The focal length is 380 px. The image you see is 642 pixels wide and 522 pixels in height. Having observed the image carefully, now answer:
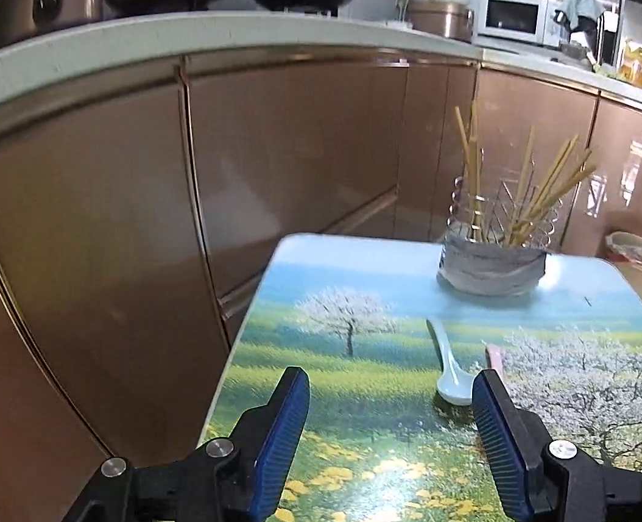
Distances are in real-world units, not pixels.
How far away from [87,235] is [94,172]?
0.066 m

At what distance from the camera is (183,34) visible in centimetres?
34.0

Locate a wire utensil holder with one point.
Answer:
(496, 240)

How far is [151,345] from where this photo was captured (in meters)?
0.462

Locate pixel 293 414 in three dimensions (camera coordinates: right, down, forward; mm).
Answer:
(-9, 44, 103)

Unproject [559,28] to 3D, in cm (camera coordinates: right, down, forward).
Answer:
(101.7, -109.5, 121.2)

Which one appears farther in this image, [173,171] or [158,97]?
[173,171]

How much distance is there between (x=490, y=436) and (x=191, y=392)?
547 mm

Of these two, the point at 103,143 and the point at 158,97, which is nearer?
the point at 103,143

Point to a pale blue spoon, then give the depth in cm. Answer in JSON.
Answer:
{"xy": [448, 368], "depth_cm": 36.0}

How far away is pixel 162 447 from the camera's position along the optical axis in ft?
1.683

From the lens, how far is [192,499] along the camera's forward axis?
6.3 centimetres

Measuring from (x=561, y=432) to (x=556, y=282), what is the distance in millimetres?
284

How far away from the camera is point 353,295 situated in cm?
48.7

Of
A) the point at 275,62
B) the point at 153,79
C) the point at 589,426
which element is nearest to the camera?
the point at 589,426

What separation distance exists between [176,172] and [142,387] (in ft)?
0.940

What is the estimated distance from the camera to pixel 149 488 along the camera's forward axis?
2.76 inches

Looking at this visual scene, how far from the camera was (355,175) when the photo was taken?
747 mm

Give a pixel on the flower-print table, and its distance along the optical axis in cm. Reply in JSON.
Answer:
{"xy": [383, 502], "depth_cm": 25.5}

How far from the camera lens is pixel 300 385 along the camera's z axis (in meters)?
0.113
